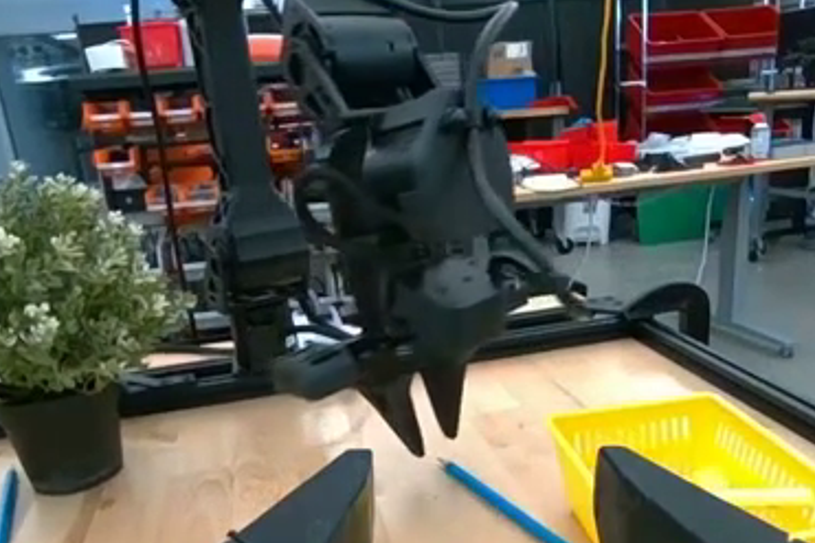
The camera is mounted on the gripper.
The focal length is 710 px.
camera view, up or down, to get the fingers pointed at the blue pencil seen at <521, 519>
Return JSON.
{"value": "down"}
Compute the distance along the gripper's forward axis from the finger tips to the blue pencil seen at <521, 519>. Use inches. Return JSON.
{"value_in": 10.6}
Which way should I jog the tool to line it up with the blue pencil seen at <521, 519>, left or right? Return JSON.
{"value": "right"}
